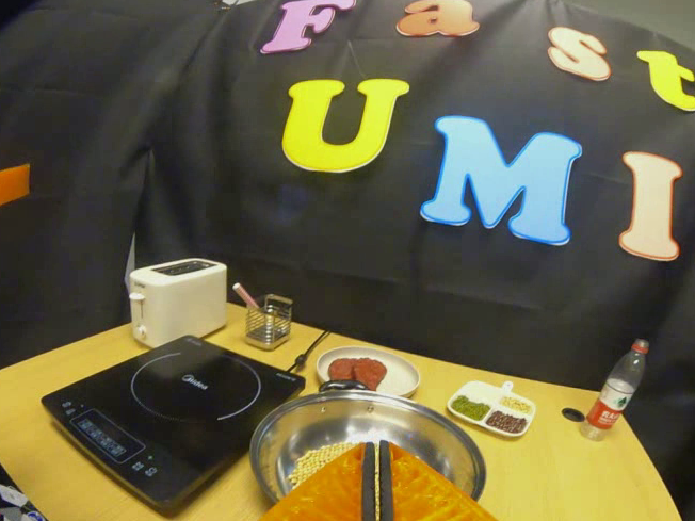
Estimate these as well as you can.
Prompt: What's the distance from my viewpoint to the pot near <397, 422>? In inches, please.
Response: 16.5 inches

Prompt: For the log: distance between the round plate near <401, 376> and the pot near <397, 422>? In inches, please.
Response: 9.6 inches

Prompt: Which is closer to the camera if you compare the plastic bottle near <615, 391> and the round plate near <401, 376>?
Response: The plastic bottle

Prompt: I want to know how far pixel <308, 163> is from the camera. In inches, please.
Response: 34.8 inches

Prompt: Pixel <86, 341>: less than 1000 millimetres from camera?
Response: Yes

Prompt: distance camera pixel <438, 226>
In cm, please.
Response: 79.4 centimetres

